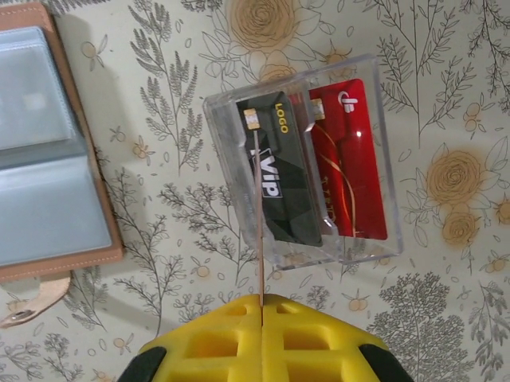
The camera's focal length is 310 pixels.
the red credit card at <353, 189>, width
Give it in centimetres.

2.9 cm

